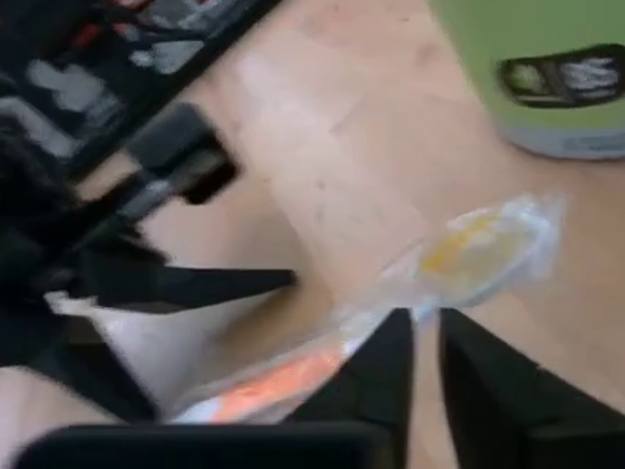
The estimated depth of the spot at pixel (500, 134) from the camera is 7.1 inches.
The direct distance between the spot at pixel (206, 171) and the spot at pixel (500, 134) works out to 4.9 inches.
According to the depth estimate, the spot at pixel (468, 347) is 3.1 inches from the camera.
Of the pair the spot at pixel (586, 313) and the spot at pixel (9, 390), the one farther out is the spot at pixel (9, 390).
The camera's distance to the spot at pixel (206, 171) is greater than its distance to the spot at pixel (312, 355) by 1.6 inches.
